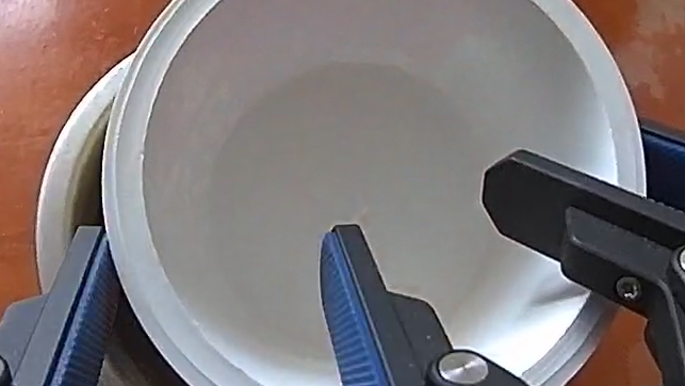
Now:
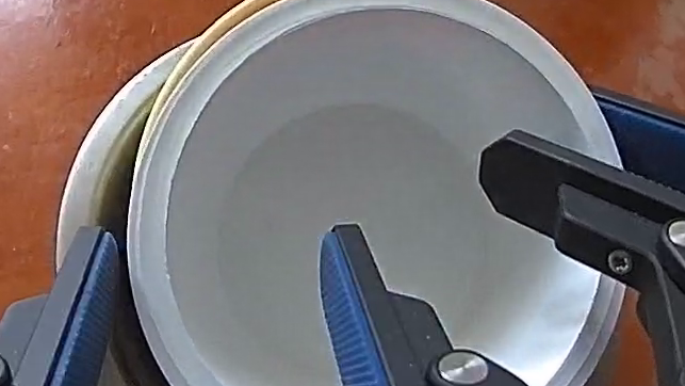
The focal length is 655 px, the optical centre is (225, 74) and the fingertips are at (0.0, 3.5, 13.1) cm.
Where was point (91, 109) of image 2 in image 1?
[73, 104]
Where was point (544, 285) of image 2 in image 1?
[534, 268]
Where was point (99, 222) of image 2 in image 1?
[83, 211]
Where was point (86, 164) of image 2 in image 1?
[64, 151]
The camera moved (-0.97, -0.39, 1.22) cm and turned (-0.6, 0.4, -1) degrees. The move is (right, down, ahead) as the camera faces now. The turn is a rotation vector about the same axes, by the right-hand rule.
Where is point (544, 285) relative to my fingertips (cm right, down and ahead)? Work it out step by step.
Match in image 1: (534, 268)
Lens distortion: too large to triangulate
Depth by eye ≈ 13.7 cm
Right of the camera ≈ 7.6 cm
Down from the camera ≈ 5.0 cm
From the fingertips = (right, down, depth) - fingertips = (7.6, 5.0, 13.7) - (0.0, 3.5, 13.1) = (7.6, 1.5, 0.6) cm
Is that point where the fingertips would close? no
